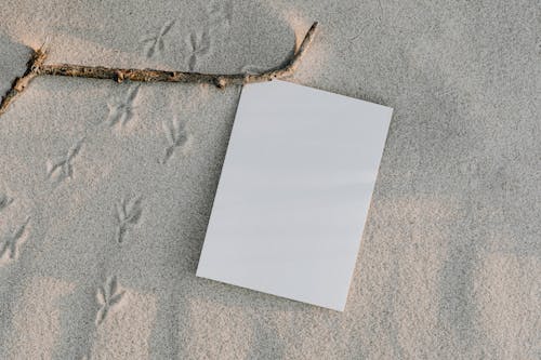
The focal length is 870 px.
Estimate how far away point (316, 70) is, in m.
0.893
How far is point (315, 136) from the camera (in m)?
0.883
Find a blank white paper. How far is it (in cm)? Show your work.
Pixel: (294, 191)
Opposite edges: (266, 291), (322, 92)
Span in the image = sqrt((322 - 266)^2 + (291 - 92)^2) = 207 px
True span ≈ 21.0 cm
Depth = focal length * true span / span in the image = 870 * 21.0 / 207 = 88.3 cm
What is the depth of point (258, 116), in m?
0.885
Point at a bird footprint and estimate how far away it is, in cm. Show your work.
Pixel: (108, 298)
Opposite edges: (99, 323), (116, 277)
Span in the image = sqrt((116 - 99)^2 + (323 - 277)^2) = 49 px
True span ≈ 5.1 cm
Depth = focal length * true span / span in the image = 870 * 5.1 / 49 = 90.6 cm
